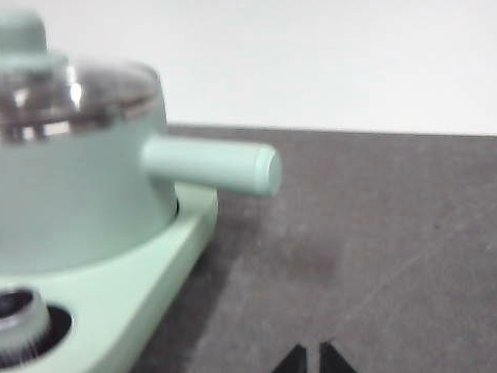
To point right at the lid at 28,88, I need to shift 161 millimeters left and 60 millimeters up.
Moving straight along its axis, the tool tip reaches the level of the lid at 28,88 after 178 millimeters.
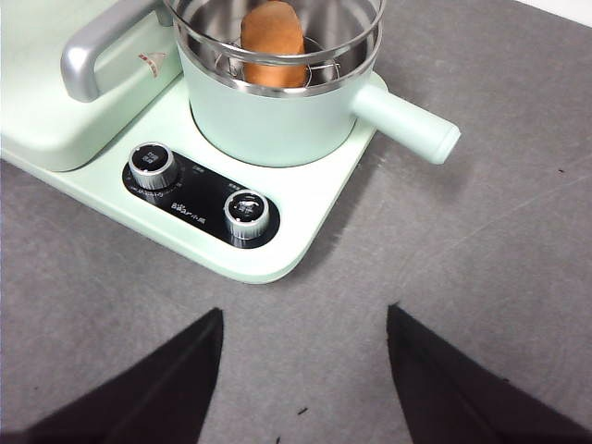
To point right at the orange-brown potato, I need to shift 25 millimeters left and 93 millimeters up.
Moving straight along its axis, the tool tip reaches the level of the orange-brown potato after 238 millimeters.
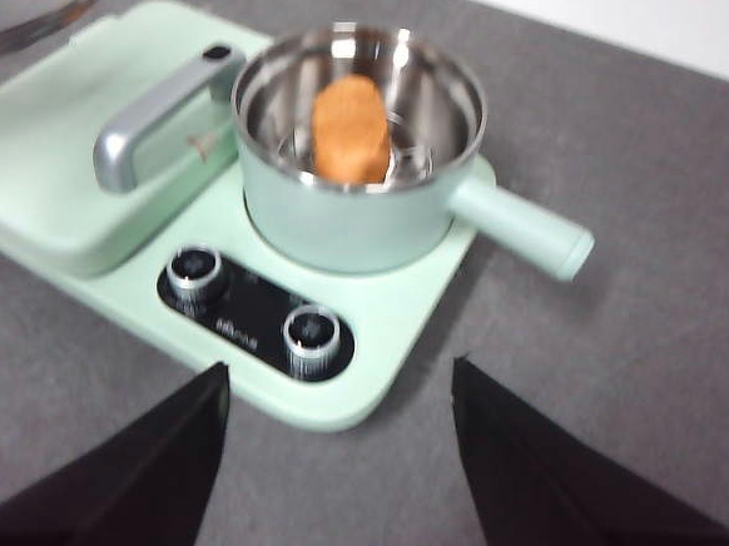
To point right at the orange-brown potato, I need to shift 6 millimeters right and 22 millimeters up.
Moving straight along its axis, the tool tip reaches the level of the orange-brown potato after 244 millimeters.
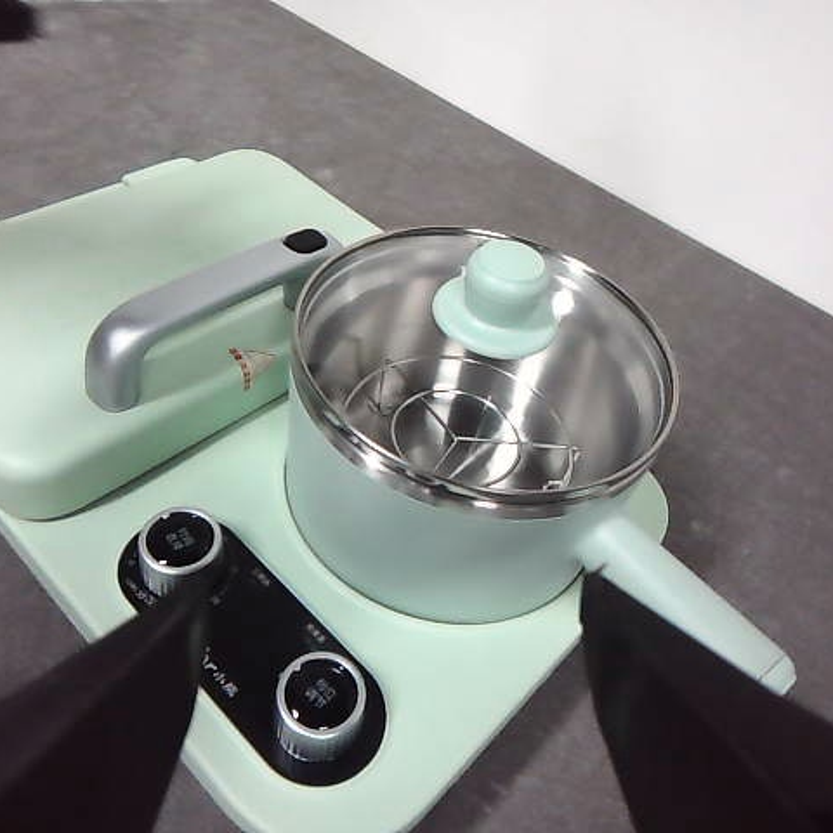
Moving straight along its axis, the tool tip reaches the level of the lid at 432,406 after 255 millimeters.
